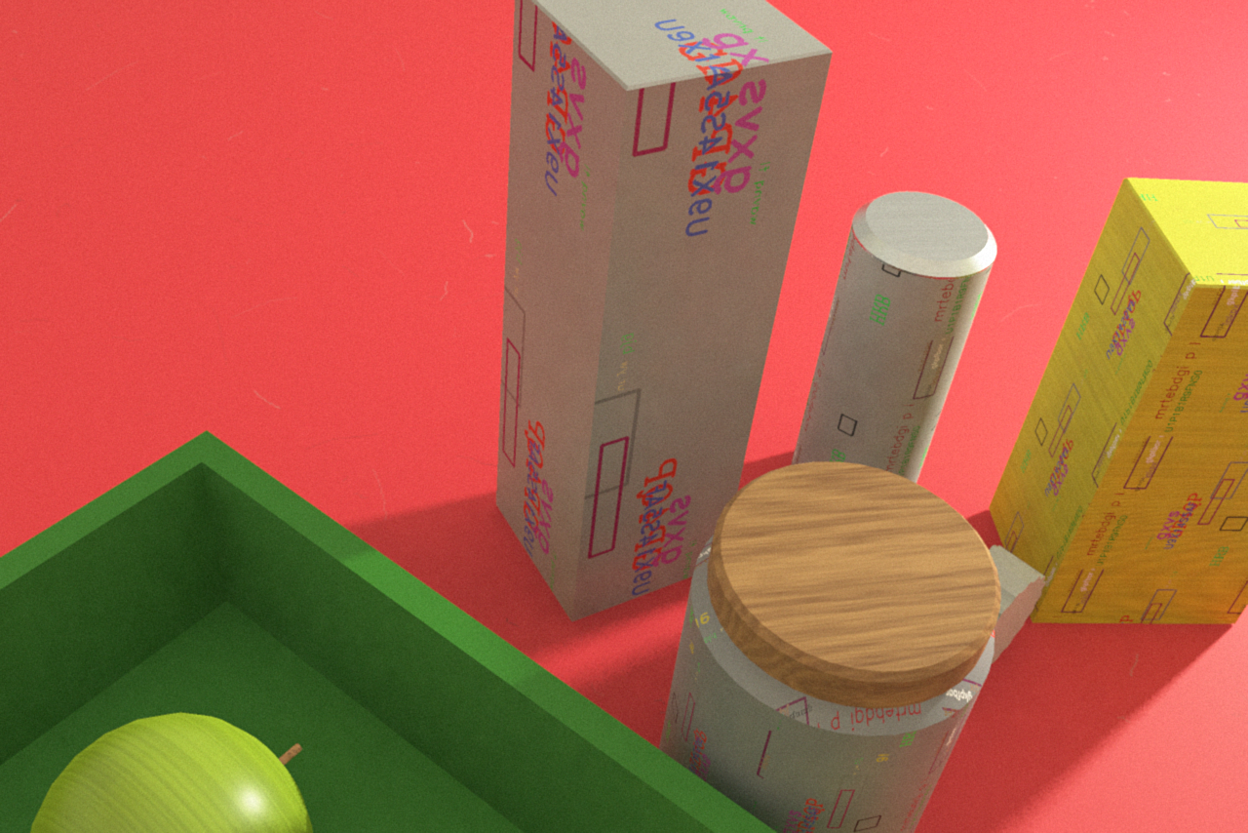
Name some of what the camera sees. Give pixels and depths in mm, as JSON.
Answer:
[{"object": "box", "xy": [1143, 421], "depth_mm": 433}]

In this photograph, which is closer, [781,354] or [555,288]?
[555,288]

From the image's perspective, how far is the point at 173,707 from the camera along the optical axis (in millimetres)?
438

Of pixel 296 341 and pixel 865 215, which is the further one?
pixel 296 341

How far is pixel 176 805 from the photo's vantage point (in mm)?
330

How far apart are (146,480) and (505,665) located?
138mm

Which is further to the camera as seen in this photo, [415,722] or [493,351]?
[493,351]

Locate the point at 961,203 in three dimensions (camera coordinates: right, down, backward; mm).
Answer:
(195, -123, -736)

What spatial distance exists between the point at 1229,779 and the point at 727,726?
8.83 inches

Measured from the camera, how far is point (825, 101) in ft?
2.665

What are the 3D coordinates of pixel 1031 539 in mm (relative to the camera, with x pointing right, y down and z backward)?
(162, 49, -508)

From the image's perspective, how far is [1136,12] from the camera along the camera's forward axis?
0.964 meters

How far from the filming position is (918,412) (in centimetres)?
49.4

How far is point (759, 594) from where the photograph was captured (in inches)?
13.13

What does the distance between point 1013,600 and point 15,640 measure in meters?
0.331

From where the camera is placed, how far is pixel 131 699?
0.438 metres

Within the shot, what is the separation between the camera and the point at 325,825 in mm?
411

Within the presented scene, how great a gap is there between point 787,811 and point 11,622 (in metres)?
0.239
